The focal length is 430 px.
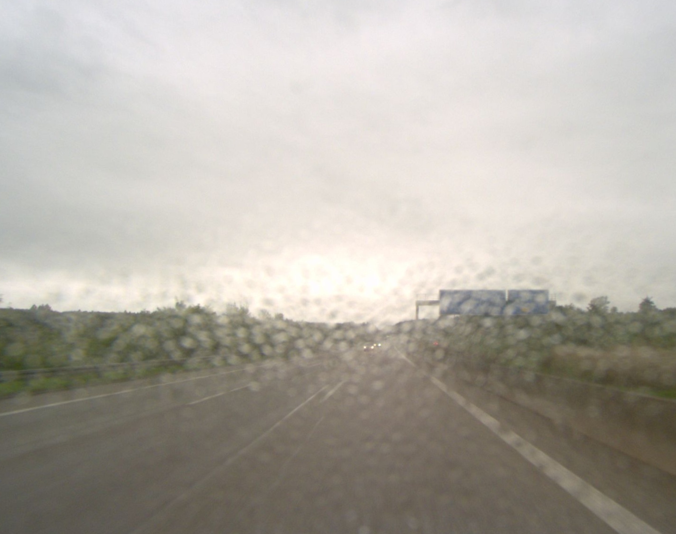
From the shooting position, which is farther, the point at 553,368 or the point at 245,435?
the point at 553,368

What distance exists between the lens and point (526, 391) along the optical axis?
896 centimetres

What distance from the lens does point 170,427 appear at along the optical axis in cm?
891

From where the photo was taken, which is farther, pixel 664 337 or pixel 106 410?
pixel 664 337

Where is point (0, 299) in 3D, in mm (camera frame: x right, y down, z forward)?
(-22140, 2461, 31128)

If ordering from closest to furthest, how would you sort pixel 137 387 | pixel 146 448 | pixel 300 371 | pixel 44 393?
pixel 146 448, pixel 44 393, pixel 137 387, pixel 300 371

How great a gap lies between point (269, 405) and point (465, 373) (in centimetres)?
830

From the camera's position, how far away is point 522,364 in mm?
11399

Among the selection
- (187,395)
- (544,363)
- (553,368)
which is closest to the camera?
(553,368)

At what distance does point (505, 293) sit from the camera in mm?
58098

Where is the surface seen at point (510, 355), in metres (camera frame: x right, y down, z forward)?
(5.29, 2.65, 12.28)

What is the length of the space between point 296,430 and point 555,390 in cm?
501

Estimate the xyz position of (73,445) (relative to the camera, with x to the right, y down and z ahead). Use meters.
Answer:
(-4.59, 3.13, 7.60)

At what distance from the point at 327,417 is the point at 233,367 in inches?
939

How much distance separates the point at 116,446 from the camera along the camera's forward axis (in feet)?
24.0

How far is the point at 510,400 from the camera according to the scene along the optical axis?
9.71 meters

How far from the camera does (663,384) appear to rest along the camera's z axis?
481cm

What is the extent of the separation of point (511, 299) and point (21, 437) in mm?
58076

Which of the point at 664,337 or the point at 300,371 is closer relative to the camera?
the point at 300,371

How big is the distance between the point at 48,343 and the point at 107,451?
26.2 m

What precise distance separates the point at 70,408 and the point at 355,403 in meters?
8.09

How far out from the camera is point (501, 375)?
1115 cm

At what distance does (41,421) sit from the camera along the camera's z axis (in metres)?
10.3
